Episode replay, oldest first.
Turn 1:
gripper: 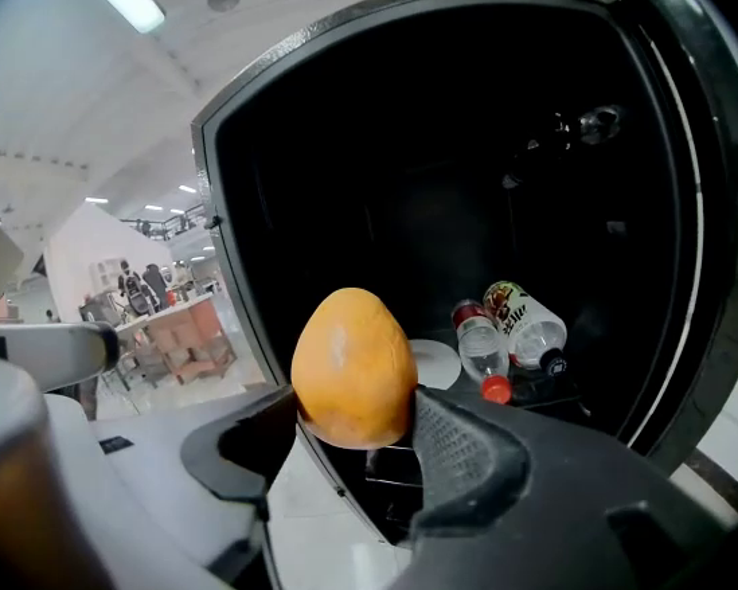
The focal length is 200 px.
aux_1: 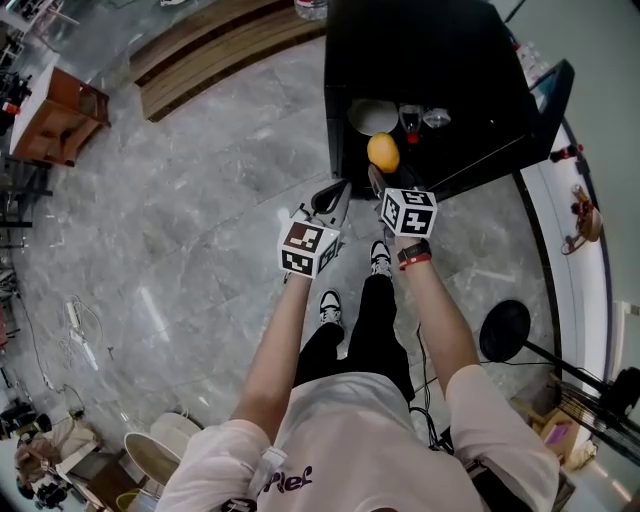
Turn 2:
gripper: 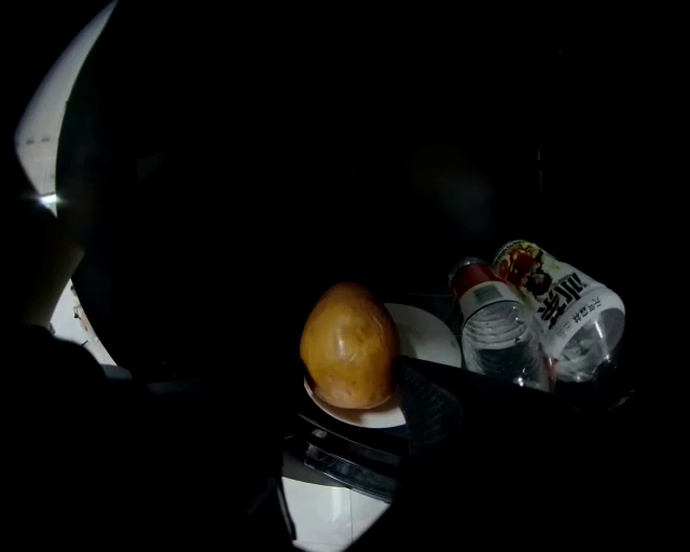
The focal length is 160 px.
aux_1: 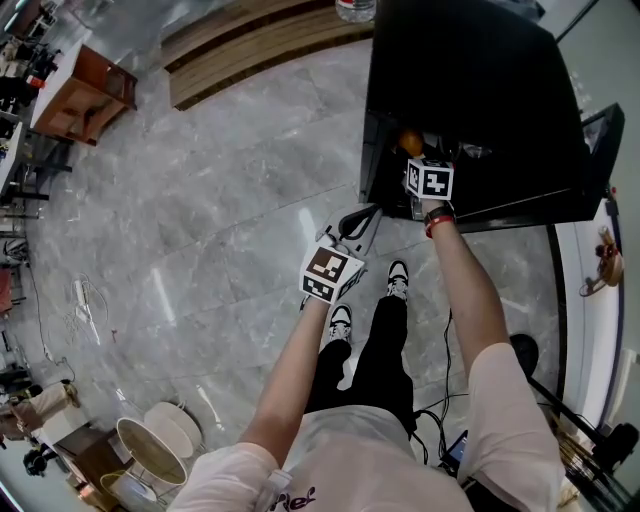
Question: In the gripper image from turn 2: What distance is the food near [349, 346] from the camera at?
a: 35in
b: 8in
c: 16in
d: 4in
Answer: d: 4in

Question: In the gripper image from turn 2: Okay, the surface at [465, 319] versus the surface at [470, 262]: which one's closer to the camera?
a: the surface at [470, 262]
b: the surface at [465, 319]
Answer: b: the surface at [465, 319]

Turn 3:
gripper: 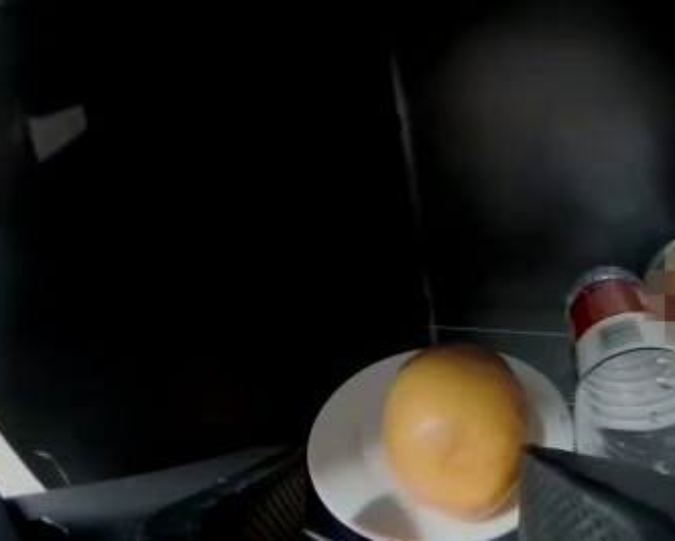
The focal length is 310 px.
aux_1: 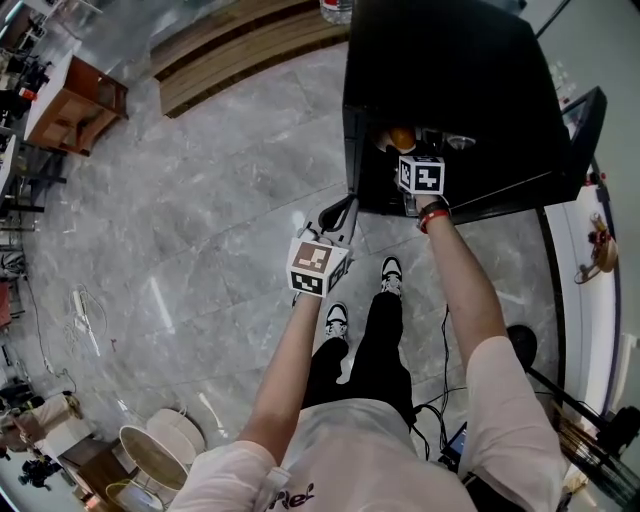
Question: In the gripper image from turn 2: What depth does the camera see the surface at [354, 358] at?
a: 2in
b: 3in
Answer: b: 3in

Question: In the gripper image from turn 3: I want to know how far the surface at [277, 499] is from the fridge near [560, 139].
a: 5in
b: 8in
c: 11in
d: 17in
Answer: c: 11in

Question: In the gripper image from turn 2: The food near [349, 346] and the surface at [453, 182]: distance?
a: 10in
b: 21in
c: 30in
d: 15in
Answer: a: 10in

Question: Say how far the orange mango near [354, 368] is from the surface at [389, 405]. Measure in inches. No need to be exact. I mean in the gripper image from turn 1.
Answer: 1in

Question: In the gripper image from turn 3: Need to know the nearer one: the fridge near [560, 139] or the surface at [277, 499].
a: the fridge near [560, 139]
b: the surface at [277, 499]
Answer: b: the surface at [277, 499]

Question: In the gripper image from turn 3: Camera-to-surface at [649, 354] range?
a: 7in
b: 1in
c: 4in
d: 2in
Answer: c: 4in

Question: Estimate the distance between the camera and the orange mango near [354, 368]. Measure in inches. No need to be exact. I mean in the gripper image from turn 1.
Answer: 4in

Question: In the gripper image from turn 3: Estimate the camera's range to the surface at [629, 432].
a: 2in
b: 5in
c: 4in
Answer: c: 4in

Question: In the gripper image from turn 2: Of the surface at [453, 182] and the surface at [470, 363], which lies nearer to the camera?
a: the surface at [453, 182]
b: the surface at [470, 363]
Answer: b: the surface at [470, 363]

